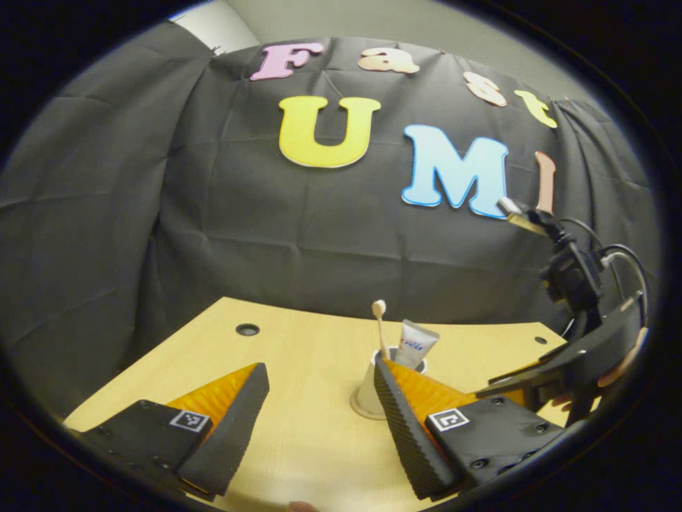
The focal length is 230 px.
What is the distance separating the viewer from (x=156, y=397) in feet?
0.640

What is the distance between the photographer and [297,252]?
2.376 feet

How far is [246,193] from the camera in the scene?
2.285ft

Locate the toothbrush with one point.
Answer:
(379, 327)

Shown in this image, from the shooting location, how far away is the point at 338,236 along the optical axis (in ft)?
2.345

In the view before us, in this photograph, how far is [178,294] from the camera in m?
0.738

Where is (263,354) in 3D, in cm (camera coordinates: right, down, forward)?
(-15.3, 22.9, 40.4)

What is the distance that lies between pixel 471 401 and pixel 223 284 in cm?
82.6

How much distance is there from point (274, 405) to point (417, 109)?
1.042 m

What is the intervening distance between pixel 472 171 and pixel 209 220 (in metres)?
0.951

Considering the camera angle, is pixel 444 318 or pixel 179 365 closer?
pixel 179 365

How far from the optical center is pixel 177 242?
0.706 meters

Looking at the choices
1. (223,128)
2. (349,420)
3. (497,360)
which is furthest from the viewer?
(223,128)

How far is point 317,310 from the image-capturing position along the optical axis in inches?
29.22

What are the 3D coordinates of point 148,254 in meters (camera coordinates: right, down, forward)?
(-0.768, -0.010, 0.670)

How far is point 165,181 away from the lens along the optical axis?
66.6cm

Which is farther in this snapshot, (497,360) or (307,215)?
(307,215)

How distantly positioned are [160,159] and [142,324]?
2.610ft

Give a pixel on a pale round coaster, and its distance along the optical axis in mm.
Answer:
[360,411], 279 mm
